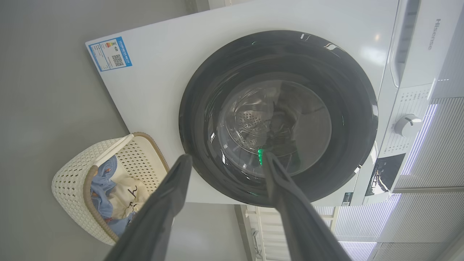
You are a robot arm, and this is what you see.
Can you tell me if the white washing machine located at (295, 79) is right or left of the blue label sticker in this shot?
right
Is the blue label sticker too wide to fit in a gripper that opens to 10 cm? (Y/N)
N
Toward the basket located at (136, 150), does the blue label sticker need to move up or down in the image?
down
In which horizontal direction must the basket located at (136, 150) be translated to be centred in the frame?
right
